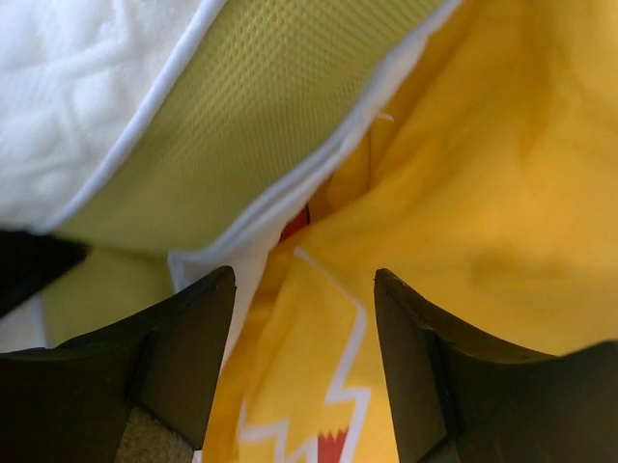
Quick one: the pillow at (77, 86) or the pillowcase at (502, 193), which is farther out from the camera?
The pillowcase sits farther back.
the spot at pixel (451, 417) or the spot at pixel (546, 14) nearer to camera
I'd say the spot at pixel (451, 417).
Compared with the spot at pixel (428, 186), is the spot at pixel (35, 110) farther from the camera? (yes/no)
No
